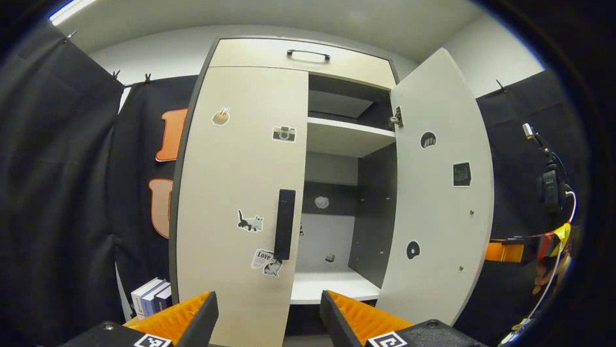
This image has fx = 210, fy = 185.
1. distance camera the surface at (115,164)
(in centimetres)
About 75.5 centimetres.
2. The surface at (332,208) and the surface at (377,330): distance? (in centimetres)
About 64.5 centimetres.
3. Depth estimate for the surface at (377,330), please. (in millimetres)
About 77 millimetres.
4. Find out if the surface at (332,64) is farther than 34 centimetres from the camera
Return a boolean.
True
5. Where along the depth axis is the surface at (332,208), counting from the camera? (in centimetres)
About 71.8 centimetres.
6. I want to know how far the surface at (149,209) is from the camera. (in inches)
About 31.3 inches.
